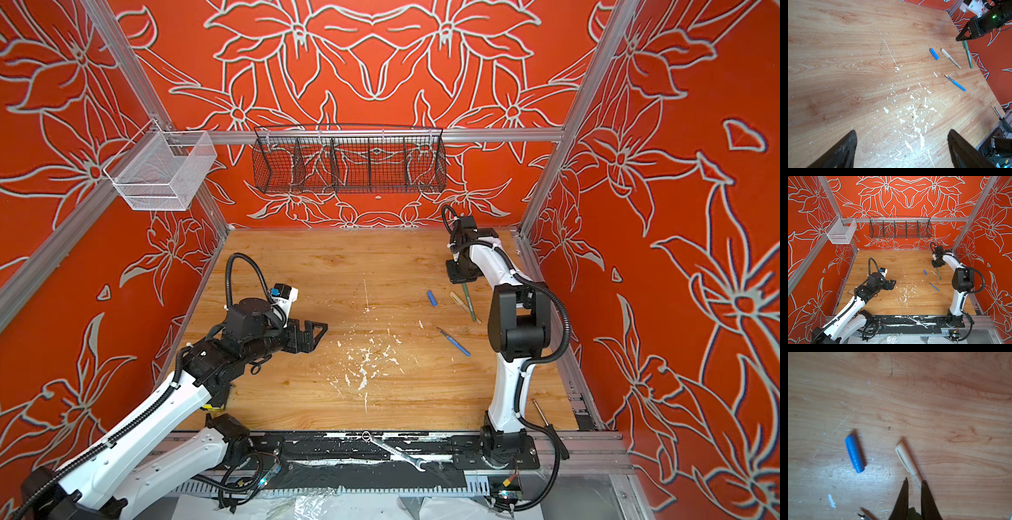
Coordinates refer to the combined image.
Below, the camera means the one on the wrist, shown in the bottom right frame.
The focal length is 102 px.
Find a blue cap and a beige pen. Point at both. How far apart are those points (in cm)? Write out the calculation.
Blue cap: at (854, 453), depth: about 15.5 cm
Beige pen: at (908, 461), depth: about 16.7 cm
Gap in the image plane: about 8.3 cm
Depth gap = 16.7 - 15.5 = 1.2 cm
Total distance = sqrt(gap in the image plane^2 + depth gap^2) = sqrt(8.3^2 + 1.2^2) = 8.4 cm
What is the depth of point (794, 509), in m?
0.177
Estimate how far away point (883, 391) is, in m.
0.153
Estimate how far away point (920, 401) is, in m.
0.161
